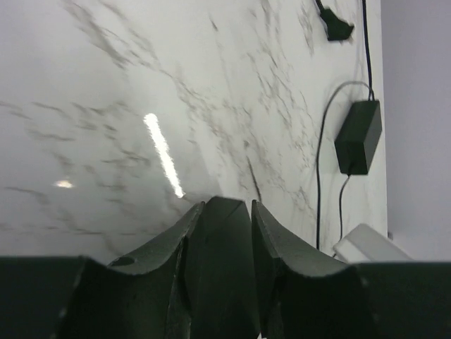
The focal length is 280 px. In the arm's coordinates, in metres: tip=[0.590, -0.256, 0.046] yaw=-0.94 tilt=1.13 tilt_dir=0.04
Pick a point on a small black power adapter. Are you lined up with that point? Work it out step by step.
Small black power adapter: pixel (357, 139)
Spot straight below the gripper: (187, 200)
Gap right in the image ~ 0.263 m
Gap up in the image ~ 0.050 m
Image right, in the arm's axes = (cos(yaw), sin(yaw)) = (cos(-0.94), sin(-0.94)) = (0.590, -0.808)
Image up, in the arm's axes = (-sin(yaw), cos(yaw)) = (0.808, 0.590)
Move = gap right * image right + gap up * image up = 0.263 * (0.590, -0.808) + 0.050 * (0.808, 0.590) = (0.196, -0.183) m
Goal = tip + move = (0.590, -0.256) + (0.196, -0.183) = (0.786, -0.439) m
Length of the move = sqrt(0.196**2 + (-0.183)**2) = 0.268 m
Lined up (within 0.02 m)? 0.268 >= 0.02, so no
